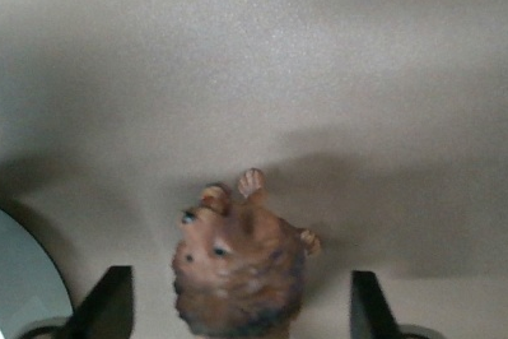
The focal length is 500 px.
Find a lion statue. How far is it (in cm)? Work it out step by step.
Pixel: (236, 272)
Endpoints: (173, 280), (297, 315)
Apparent size = √((297 - 173)² + (315 - 280)²) = 129 px
Real size ≈ 3.1 cm
Depth = focal length · real size / apparent size = 500 · 3.1 / 129 = 12.0 cm
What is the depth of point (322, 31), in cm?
16.3
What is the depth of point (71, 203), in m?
0.20
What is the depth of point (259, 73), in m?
0.17
